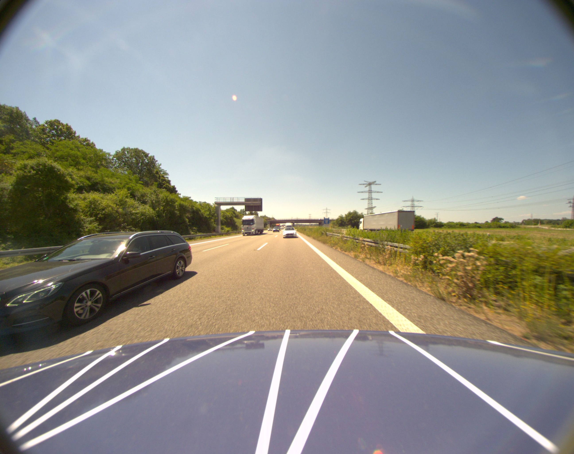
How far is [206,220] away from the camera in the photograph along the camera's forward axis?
40971 millimetres

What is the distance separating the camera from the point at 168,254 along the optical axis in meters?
5.78

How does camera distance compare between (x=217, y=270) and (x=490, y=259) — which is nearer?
(x=490, y=259)

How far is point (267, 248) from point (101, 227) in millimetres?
16335

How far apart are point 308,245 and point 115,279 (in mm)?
13636

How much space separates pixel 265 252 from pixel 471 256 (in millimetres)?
10125

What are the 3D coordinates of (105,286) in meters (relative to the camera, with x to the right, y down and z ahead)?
(-3.42, 1.07, 3.79)

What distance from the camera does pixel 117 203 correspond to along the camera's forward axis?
23194mm

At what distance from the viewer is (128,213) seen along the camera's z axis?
924 inches

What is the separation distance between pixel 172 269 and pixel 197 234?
31.5 m

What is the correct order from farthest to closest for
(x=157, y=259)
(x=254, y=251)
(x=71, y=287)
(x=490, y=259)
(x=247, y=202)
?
(x=247, y=202)
(x=254, y=251)
(x=157, y=259)
(x=490, y=259)
(x=71, y=287)

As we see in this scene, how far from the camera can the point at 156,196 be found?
27.0 metres

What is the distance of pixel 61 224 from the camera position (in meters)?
16.5

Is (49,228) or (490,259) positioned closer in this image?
(490,259)

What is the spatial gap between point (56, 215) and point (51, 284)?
2130 centimetres

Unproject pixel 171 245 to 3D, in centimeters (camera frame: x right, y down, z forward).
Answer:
(-355, 50, 613)

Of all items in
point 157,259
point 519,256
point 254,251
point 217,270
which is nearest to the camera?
point 519,256

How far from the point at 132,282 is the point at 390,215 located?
34831mm

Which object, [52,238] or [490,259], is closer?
[490,259]

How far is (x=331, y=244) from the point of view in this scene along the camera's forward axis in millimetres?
14389

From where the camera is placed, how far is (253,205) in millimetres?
46302

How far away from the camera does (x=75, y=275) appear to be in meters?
3.59

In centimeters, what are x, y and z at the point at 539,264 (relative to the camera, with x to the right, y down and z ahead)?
(423, 60, 338)
